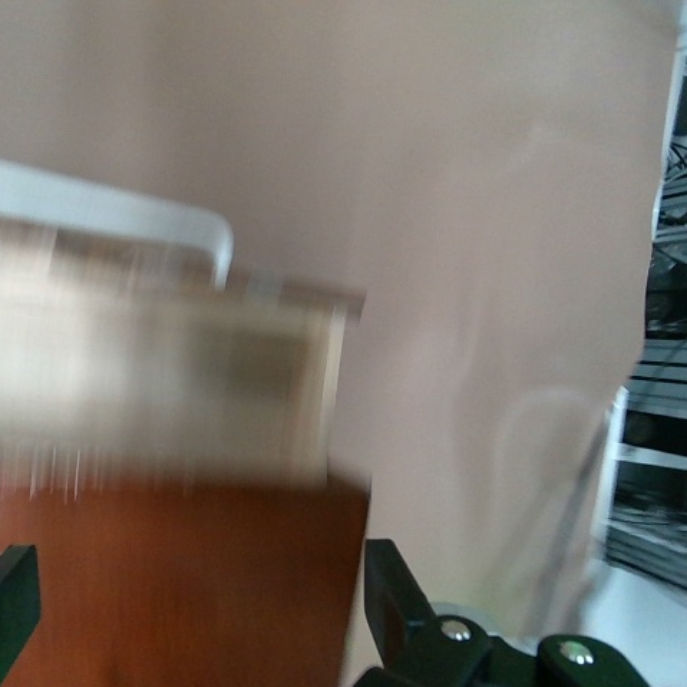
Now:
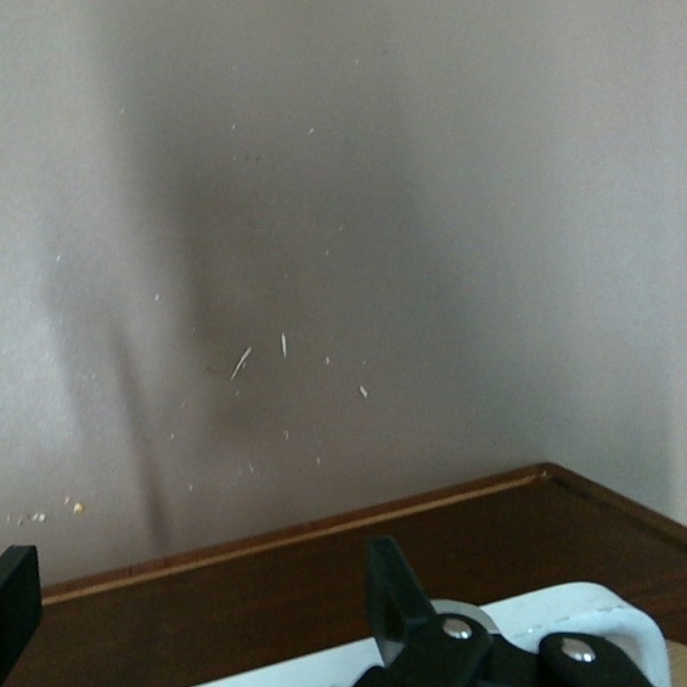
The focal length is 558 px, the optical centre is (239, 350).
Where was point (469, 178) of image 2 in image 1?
[241, 251]
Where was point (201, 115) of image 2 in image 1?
[112, 166]
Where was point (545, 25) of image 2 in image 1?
[298, 193]
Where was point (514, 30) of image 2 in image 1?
[282, 190]
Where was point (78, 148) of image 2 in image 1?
[41, 156]
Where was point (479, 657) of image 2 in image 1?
on the gripper
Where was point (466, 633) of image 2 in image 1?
on the gripper
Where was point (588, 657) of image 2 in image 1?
on the gripper
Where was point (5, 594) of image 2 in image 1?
on the gripper
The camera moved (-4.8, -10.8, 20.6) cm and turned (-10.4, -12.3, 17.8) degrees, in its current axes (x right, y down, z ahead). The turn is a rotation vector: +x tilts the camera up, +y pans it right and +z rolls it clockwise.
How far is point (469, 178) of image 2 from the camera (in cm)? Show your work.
Match in image 1: (241, 251)
Lens distortion: small
Without the rotation = (241, 251) rotated by (10.4, 12.3, -17.8) degrees = (315, 125)
Disparity in x = 315 - 469 = -154 px
Pixels from centre = 315 - 239 = 76 px
Depth = (focal length · move right - pixels from centre · move ahead) / disparity = (558 · (-4.8) - 76 · 20.6) / (-154) = (-2678.4 - 1565.6) / (-154) = -4244 / (-154) = 27.6 cm
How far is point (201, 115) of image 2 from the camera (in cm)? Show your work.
Match in image 1: (112, 166)
Lens distortion: small
Without the rotation = (112, 166) rotated by (10.4, 12.3, -17.8) degrees = (160, 88)
Disparity in x = 160 - 201 = -41 px
Pixels from centre = 160 - 239 = -79 px
Depth = (focal length · move right - pixels from centre · move ahead) / disparity = (558 · (-4.8) - (-79) · 20.6) / (-41) = (-2678.4 - (-1627.4)) / (-41) = -1051 / (-41) = 25.6 cm
